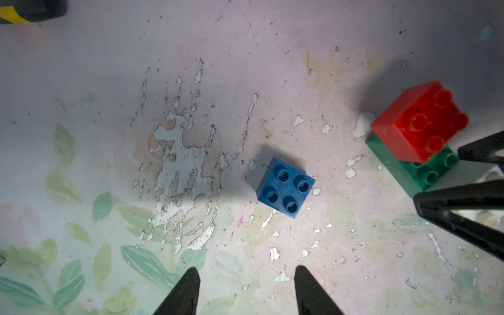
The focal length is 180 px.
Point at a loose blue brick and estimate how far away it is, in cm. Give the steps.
Pixel: (285, 186)
Endpoints: (273, 208), (294, 168)
Apparent span = sqrt((294 - 273)**2 + (208 - 168)**2) = 45 px
Real span ~ 3.1 cm
Distance from the camera = focal length * real span / apparent span = 180 * 3.1 / 45 = 12.4 cm
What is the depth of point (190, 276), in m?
0.085
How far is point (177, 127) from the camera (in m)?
0.137
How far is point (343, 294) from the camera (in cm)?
16.4
